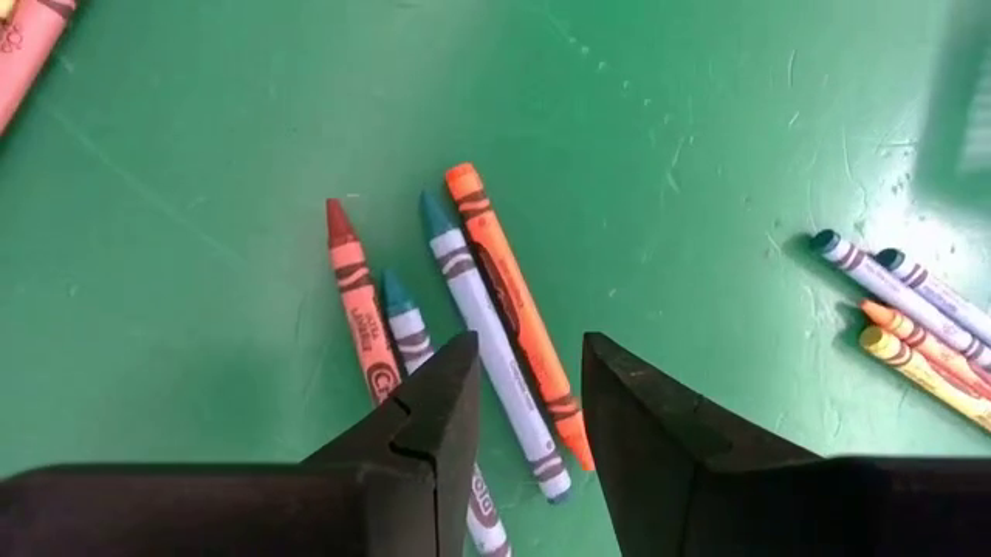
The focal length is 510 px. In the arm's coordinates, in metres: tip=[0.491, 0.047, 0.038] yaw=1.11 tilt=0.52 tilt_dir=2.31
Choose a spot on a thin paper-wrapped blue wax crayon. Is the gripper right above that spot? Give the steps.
Thin paper-wrapped blue wax crayon: pixel (493, 359)
Where the gripper would land: (510, 355)
Offset right in the image ≈ -0.005 m
Offset up in the image ≈ -0.001 m
Image right, in the arm's axes = (cos(yaw), sin(yaw)) = (cos(1.11), sin(1.11)) = (0.445, 0.896)
Image up, in the arm's axes = (-sin(yaw), cos(yaw)) = (-0.896, 0.445)
Move = offset right × image right + offset up × image up = -0.005 × (0.445, 0.896) + (-0.001) × (-0.896, 0.445) = (-0.001, -0.005) m
New position = tip + move = (0.491, 0.047) + (-0.001, -0.005) = (0.490, 0.042) m
Length of the move = √((-0.001)² + (-0.005)²) = 0.005 m
Lined up (within 0.02 m)? 0.005 < 0.02, so yes
